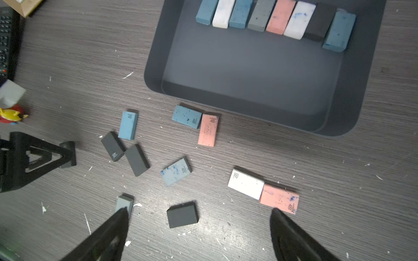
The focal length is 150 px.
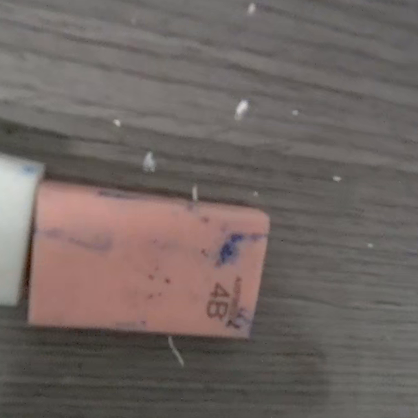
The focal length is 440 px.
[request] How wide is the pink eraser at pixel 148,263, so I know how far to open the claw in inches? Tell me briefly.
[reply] Best guess: 1.0 inches.
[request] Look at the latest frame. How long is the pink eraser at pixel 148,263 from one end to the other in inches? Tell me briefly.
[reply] My estimate is 1.7 inches.
